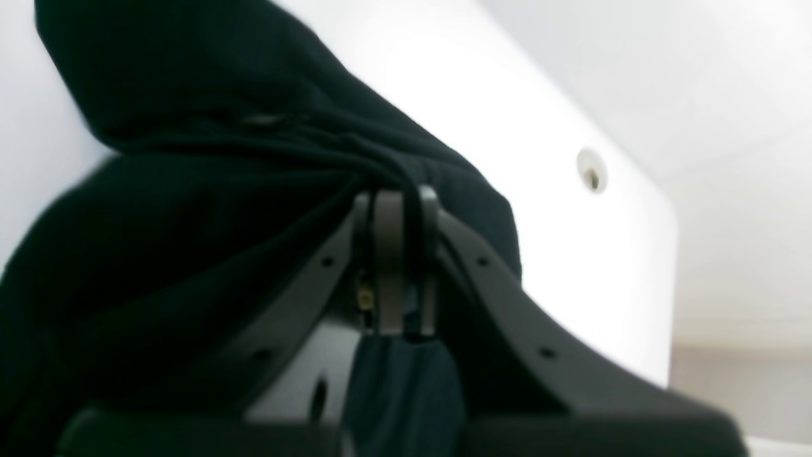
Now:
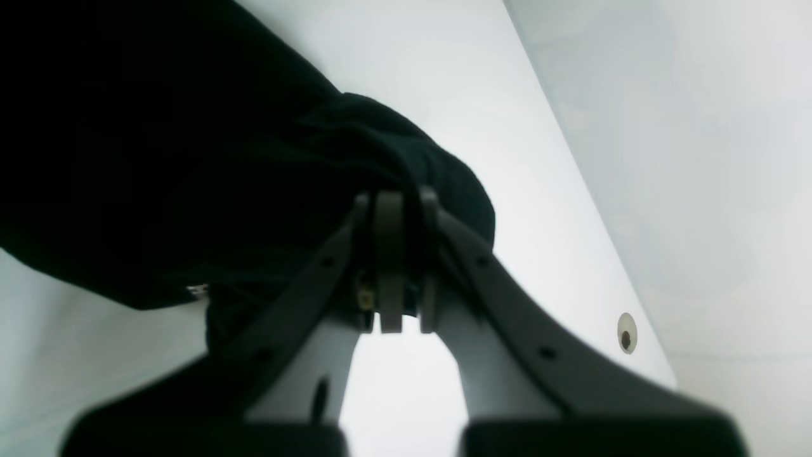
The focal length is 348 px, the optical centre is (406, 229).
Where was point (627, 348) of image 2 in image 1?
[595, 187]
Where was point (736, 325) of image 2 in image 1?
[718, 115]
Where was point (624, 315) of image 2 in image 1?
[584, 150]
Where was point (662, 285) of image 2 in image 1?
[622, 105]
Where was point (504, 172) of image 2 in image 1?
[345, 22]
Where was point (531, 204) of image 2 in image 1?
[403, 54]
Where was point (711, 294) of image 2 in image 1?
[678, 90]
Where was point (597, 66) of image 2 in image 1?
out of view
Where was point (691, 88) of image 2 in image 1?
out of view
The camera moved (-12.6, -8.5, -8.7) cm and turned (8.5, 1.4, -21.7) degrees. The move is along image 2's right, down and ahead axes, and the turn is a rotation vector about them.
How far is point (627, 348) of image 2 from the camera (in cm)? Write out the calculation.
Same point in image 1: (595, 187)
Lens distortion: small
Without the rotation = (595, 187) rotated by (-8.5, -1.4, 21.7) degrees = (578, 309)
Disparity in x = 578 - 627 = -49 px
Pixels from centre = 578 - 406 = 172 px
Depth = (focal length · move right - pixels from centre · move ahead) / disparity = (348 · (-12.6) - 172 · (-8.7)) / (-49) = (-4384.8 - (-1496.4)) / (-49) = -2888.4 / (-49) = 58.9 cm
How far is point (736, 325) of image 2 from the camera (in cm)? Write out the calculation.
Same point in image 1: (718, 115)
Lens distortion: small
Without the rotation = (718, 115) rotated by (-8.5, -1.4, 21.7) degrees = (709, 286)
Disparity in y = 286 - 325 = -39 px
Pixels from centre = 286 - 229 = 57 px
Depth = (focal length · move down - pixels from centre · move ahead) / disparity = (348 · (-8.5) - 57 · (-8.7)) / (-39) = (-2958 - (-495.9)) / (-39) = -2462.1 / (-39) = 63.1 cm
